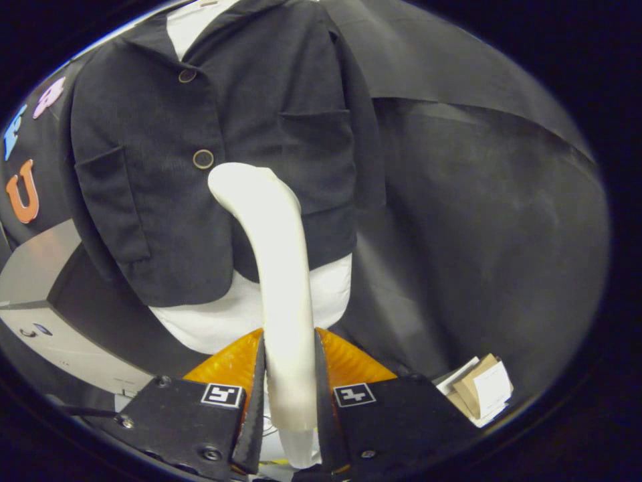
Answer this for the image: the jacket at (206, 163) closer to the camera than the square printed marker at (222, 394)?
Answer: Nope
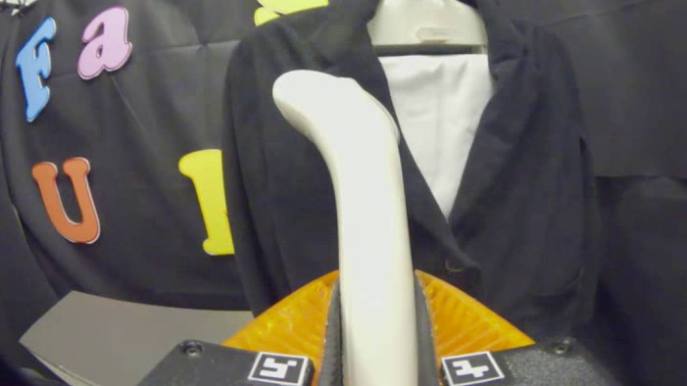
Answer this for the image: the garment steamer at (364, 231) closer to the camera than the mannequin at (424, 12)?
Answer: Yep
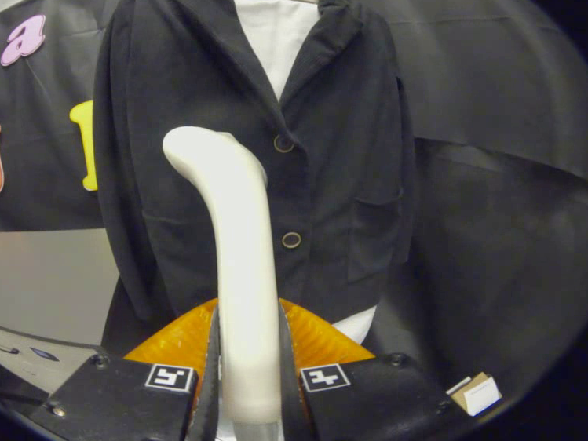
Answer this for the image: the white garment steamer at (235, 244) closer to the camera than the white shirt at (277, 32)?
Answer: Yep
